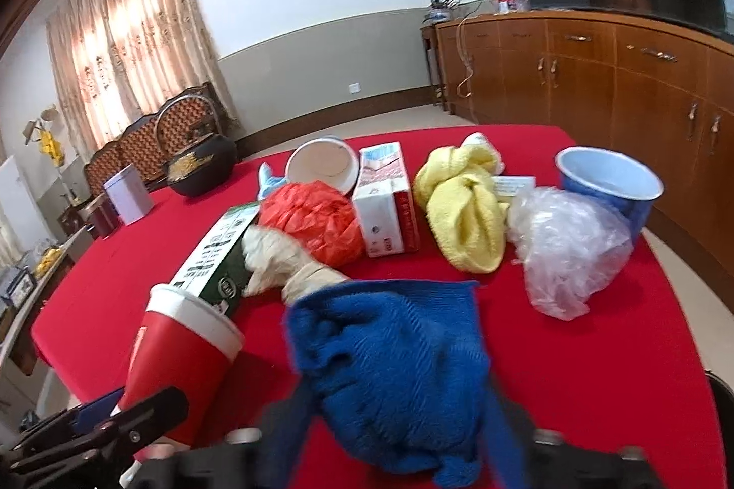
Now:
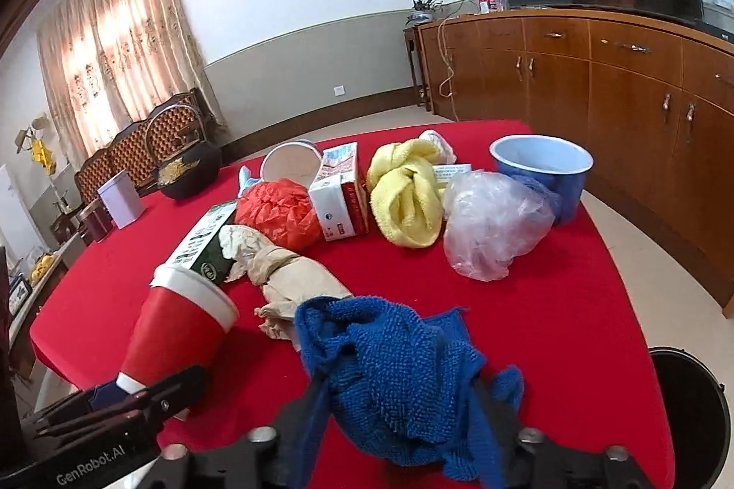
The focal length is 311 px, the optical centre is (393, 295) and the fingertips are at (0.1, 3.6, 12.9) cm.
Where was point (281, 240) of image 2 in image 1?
[317, 254]
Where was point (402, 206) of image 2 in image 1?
[465, 223]
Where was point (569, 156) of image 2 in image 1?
[640, 179]
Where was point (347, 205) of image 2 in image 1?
[398, 217]
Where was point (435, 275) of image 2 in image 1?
[501, 307]
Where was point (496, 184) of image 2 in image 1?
[580, 207]
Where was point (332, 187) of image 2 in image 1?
[382, 195]
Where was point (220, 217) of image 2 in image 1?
[240, 222]
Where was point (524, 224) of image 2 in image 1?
[607, 256]
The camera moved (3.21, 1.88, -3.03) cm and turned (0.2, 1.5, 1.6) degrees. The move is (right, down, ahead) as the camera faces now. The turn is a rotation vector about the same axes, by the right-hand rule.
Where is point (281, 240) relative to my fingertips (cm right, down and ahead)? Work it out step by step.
In image 1: (317, 254)
Lens distortion: too large to triangulate
Depth ≈ 23.3 cm
Right of the camera ≈ -8.9 cm
Down from the camera ≈ -4.3 cm
From the fingertips = (right, down, depth) - fingertips = (-8.9, -4.3, 23.3) - (0.1, 3.6, 12.9) = (-9.0, -7.9, 10.4) cm
Between the fingers? no
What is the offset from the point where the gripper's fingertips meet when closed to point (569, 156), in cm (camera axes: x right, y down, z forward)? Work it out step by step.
In image 1: (640, 179)
Lens distortion: too large to triangulate
Depth ≈ 20.7 cm
Right of the camera ≈ 14.5 cm
Down from the camera ≈ -11.4 cm
From the fingertips = (right, down, depth) - fingertips = (14.5, -11.4, 20.7) - (0.1, 3.6, 12.9) = (14.4, -15.0, 7.8) cm
Between the fingers? no
